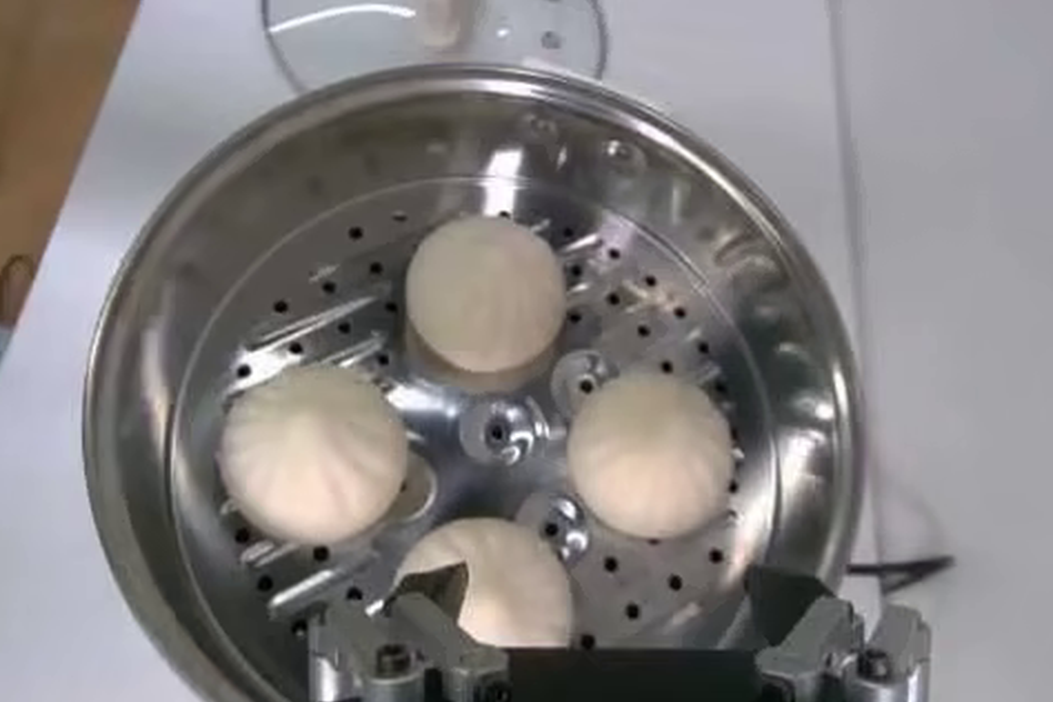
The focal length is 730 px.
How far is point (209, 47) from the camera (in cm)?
56.7
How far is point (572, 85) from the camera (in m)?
0.34
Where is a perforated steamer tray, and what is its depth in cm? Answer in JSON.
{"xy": [258, 289], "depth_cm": 34.9}
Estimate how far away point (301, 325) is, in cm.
34.9
